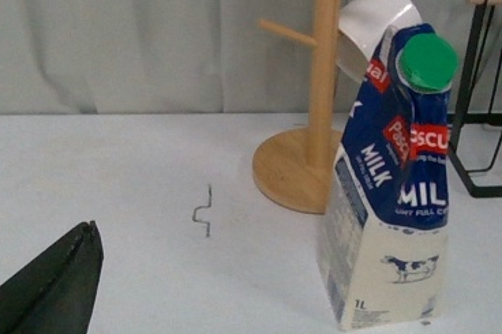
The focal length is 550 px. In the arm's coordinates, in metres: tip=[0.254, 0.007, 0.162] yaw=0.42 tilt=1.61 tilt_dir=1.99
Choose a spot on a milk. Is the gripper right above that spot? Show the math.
Milk: at (396, 187)
Where the gripper would land: below the image
Offset right in the image ~ 0.068 m
Offset up in the image ~ 0.171 m
Image right, in the arm's axes = (cos(yaw), sin(yaw)) = (cos(0.42), sin(0.42)) = (0.913, 0.408)
Image up, in the arm's axes = (-sin(yaw), cos(yaw)) = (-0.408, 0.913)
Move = offset right * image right + offset up * image up = 0.068 * (0.913, 0.408) + 0.171 * (-0.408, 0.913) = (-0.008, 0.184) m
Target = tip + move = (0.254, 0.007) + (-0.008, 0.184) = (0.246, 0.191) m
Distance to move = sqrt((-0.008)**2 + 0.184**2) = 0.184 m
Lined up (within 0.02 m)? 0.184 >= 0.02, so no
